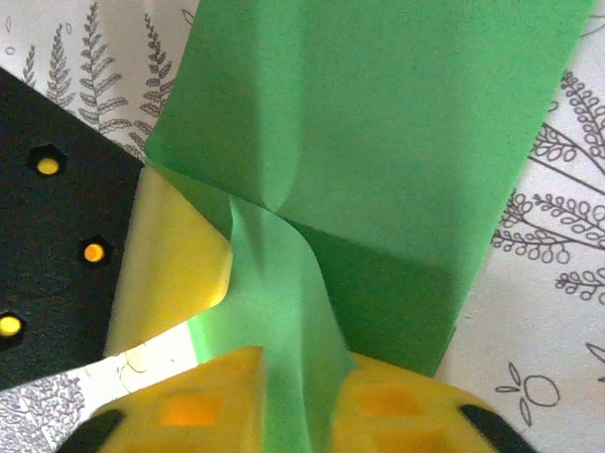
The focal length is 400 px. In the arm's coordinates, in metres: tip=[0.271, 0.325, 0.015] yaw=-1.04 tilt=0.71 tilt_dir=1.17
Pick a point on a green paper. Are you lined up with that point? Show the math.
Green paper: pixel (274, 308)
Going straight down, the gripper lands at: (293, 363)
Gap right in the image ~ -0.004 m
Gap up in the image ~ 0.013 m
Image right, in the arm's axes = (cos(yaw), sin(yaw)) = (cos(-1.04), sin(-1.04)) = (0.506, -0.862)
Image up, in the arm's axes = (-sin(yaw), cos(yaw)) = (0.862, 0.506)
Move = gap right * image right + gap up * image up = -0.004 * (0.506, -0.862) + 0.013 * (0.862, 0.506) = (0.009, 0.010) m
New position = tip + move = (0.271, 0.325) + (0.009, 0.010) = (0.280, 0.335) m
Distance to move = sqrt(0.009**2 + 0.010**2) = 0.013 m
Lined up (within 0.02 m)? 0.013 < 0.02, so yes
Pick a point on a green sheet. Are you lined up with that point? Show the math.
Green sheet: pixel (370, 107)
Going straight down, the gripper lands at: (293, 363)
Gap right in the image ~ 0.022 m
Gap up in the image ~ 0.060 m
Image right, in the arm's axes = (cos(yaw), sin(yaw)) = (cos(-1.04), sin(-1.04)) = (0.506, -0.862)
Image up, in the arm's axes = (-sin(yaw), cos(yaw)) = (0.862, 0.506)
Move = gap right * image right + gap up * image up = 0.022 * (0.506, -0.862) + 0.060 * (0.862, 0.506) = (0.063, 0.011) m
New position = tip + move = (0.271, 0.325) + (0.063, 0.011) = (0.334, 0.336) m
Distance to move = sqrt(0.063**2 + 0.011**2) = 0.064 m
Lined up (within 0.02 m)? 0.064 >= 0.02, so no
